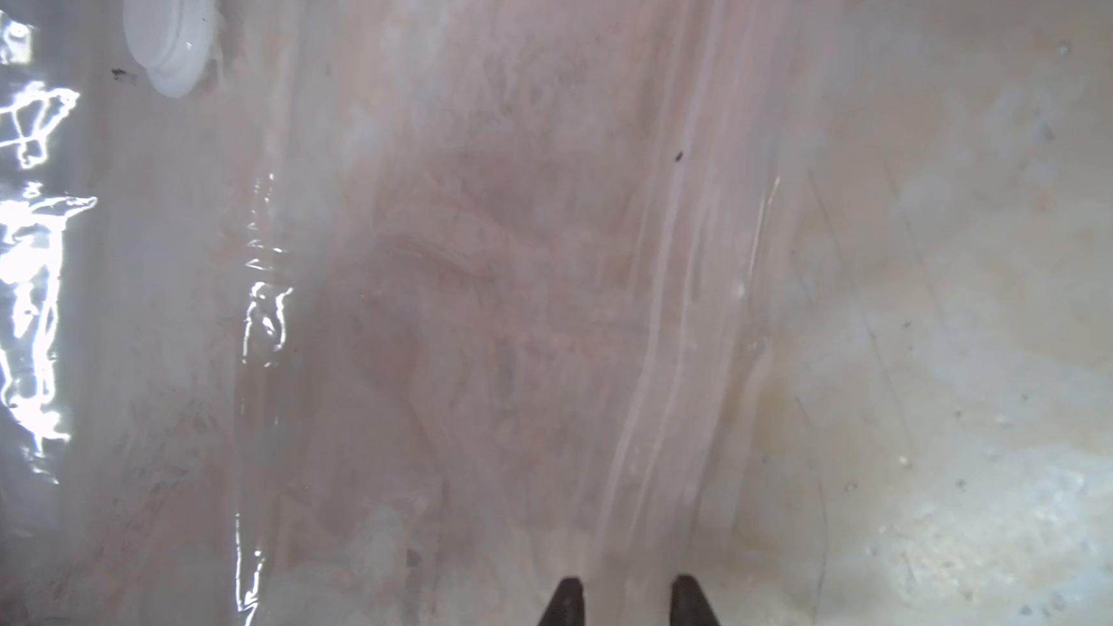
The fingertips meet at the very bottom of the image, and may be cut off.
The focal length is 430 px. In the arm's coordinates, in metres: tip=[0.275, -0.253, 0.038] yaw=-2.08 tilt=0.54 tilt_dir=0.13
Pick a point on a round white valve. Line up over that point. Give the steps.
Round white valve: pixel (167, 0)
Going straight down, the gripper lands at: (657, 539)
Error right in the image ≈ -0.214 m
Error up in the image ≈ 0.188 m
Image right, in the arm's axes = (cos(yaw), sin(yaw)) = (cos(-2.08), sin(-2.08)) = (-0.487, -0.873)
Image up, in the arm's axes = (-sin(yaw), cos(yaw)) = (0.873, -0.487)
Move = error right * image right + error up * image up = -0.214 * (-0.487, -0.873) + 0.188 * (0.873, -0.487) = (0.268, 0.095) m
New position = tip + move = (0.275, -0.253) + (0.268, 0.095) = (0.543, -0.158) m
Distance to move = sqrt(0.268^2 + 0.095^2) = 0.284 m
Lined up to begin with (within 0.02 m)? 0.284 >= 0.02, so no
